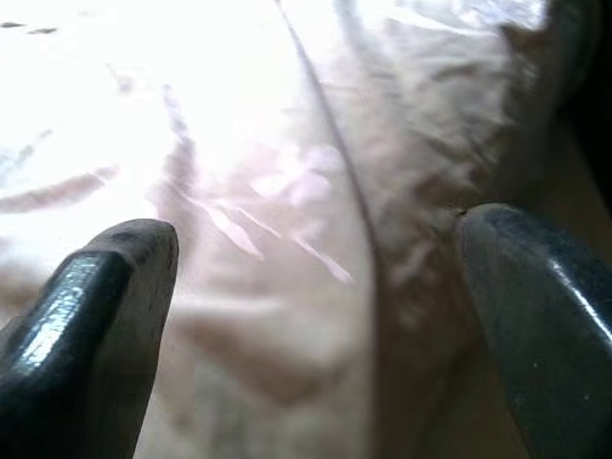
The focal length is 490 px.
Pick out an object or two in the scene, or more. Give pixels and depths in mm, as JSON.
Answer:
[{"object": "fabric", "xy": [311, 225], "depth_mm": 197}]

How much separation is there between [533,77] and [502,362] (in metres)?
0.253

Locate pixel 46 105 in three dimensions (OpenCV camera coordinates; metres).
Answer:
(-0.148, -0.071, 0.276)

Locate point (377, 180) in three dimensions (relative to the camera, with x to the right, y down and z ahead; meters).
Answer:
(0.031, -0.022, 0.213)

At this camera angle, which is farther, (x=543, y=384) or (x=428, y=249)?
(x=428, y=249)

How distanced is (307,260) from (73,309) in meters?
0.125

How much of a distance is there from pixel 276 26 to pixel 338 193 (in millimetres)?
151

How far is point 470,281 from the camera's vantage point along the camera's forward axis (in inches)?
3.85

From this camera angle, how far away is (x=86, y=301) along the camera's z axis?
64 mm

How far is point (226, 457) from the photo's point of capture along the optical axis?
5.47 inches

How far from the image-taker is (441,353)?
0.743ft

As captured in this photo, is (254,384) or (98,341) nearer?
(98,341)

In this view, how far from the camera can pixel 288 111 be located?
0.246 m

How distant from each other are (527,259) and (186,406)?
111mm

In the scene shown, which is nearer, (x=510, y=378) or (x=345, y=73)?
(x=510, y=378)

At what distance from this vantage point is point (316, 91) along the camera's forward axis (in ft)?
0.836

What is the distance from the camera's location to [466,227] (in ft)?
0.326

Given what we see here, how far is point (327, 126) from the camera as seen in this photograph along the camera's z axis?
0.236 m
